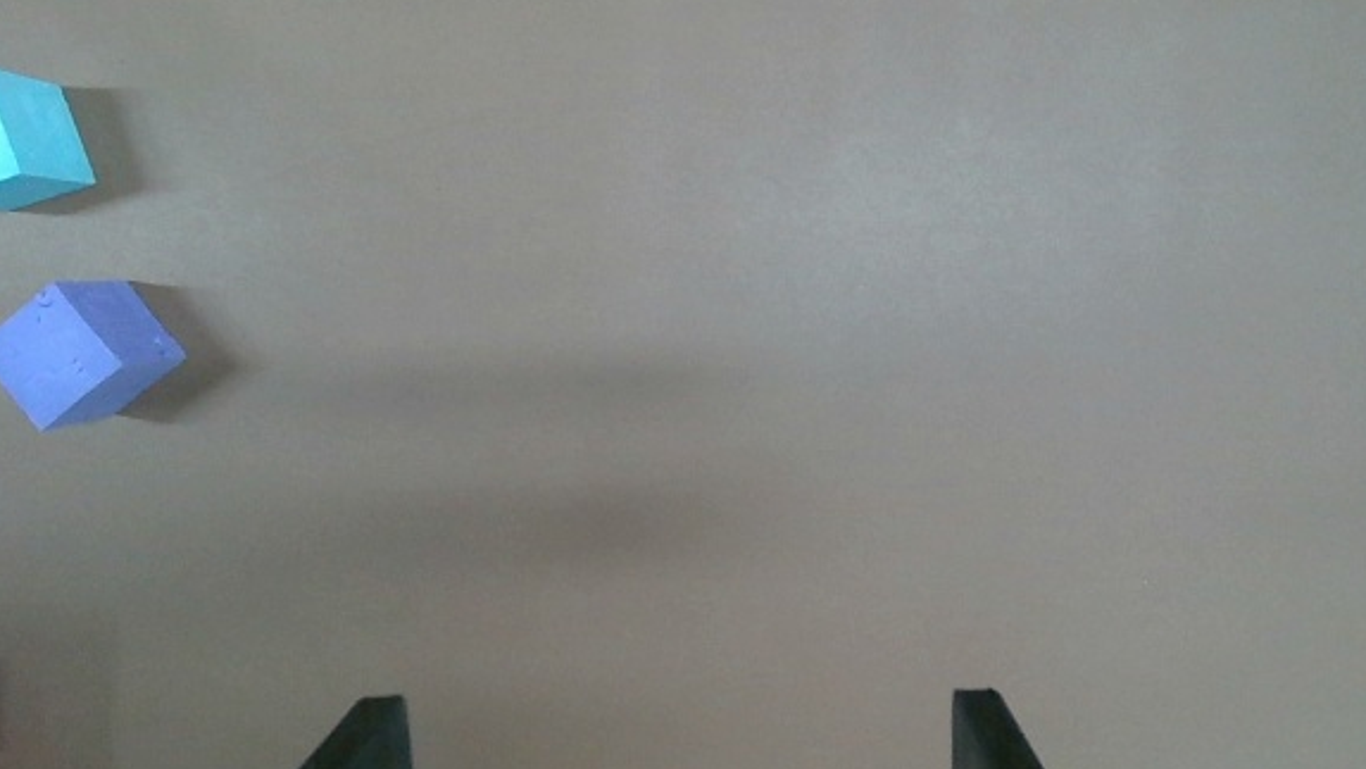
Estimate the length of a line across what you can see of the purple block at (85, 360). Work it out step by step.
Physical size ≈ 7.7 cm
Edges: (35, 298), (122, 406)
Apparent size = √((122 - 35)² + (406 - 298)²) = 139 px
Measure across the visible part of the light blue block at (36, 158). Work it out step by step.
Physical size ≈ 7.1 cm
Edges: (36, 79), (36, 203)
Apparent size = 203 - 79 = 124 px
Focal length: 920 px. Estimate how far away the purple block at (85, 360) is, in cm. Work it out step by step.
Depth = focal length · physical size / apparent size = 920 · 7.7 / 139 = 51.0 cm
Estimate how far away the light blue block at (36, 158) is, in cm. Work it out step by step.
Depth = focal length · physical size / apparent size = 920 · 7.1 / 124 = 52.7 cm
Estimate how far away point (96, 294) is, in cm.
52.8
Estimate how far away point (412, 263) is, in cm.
55.9
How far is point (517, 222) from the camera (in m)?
0.56
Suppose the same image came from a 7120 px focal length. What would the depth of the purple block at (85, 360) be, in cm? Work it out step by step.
Depth = focal length · physical size / apparent size = 7120 · 7.7 / 139 = 394.4 cm
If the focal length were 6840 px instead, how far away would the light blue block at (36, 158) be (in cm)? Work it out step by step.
Depth = focal length · physical size / apparent size = 6840 · 7.1 / 124 = 391.6 cm
